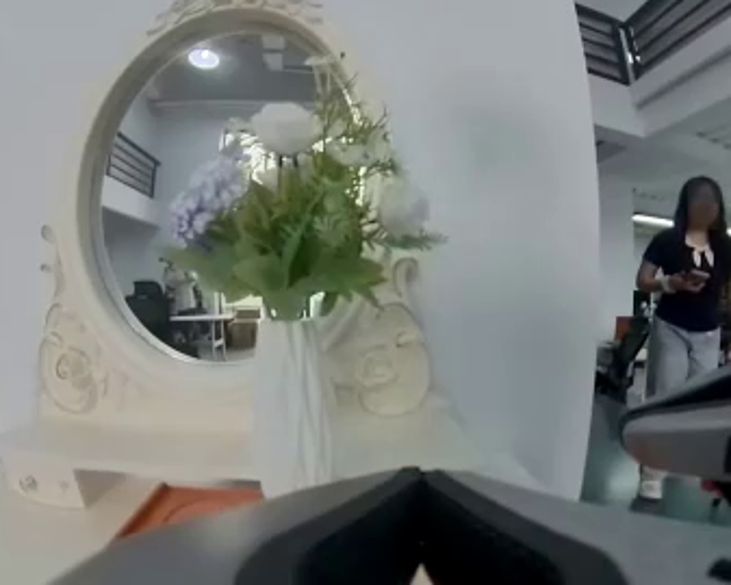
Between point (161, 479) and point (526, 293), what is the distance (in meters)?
0.611

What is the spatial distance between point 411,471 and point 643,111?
343.7cm

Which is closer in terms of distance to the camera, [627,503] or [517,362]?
[517,362]

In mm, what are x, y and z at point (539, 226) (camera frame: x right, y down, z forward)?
(308, -123, 528)

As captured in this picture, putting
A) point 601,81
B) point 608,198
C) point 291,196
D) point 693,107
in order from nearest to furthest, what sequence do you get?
1. point 291,196
2. point 693,107
3. point 601,81
4. point 608,198

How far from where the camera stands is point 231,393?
0.466 meters

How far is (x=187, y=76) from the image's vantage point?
506 mm

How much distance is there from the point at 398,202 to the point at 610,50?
366.5 centimetres

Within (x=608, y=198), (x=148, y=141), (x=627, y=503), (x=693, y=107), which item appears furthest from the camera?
(x=608, y=198)

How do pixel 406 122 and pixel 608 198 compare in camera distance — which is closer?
pixel 406 122

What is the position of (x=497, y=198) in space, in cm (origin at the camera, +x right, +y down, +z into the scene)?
(22.6, -16.8, 52.7)

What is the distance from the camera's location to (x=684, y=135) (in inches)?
78.47

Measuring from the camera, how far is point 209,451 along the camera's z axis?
40.8 cm

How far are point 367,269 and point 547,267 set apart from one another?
434 mm

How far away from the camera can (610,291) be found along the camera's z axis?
3440 millimetres

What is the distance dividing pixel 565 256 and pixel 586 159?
0.210 meters

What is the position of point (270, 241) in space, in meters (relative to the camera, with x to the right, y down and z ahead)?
(-0.070, -0.037, 0.240)

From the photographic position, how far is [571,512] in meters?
0.058

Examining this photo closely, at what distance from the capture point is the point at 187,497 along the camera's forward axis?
12.81 inches

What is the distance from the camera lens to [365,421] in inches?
18.60

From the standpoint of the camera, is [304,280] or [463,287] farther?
[463,287]

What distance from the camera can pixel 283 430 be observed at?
25.1 cm

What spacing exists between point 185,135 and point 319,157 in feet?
1.496
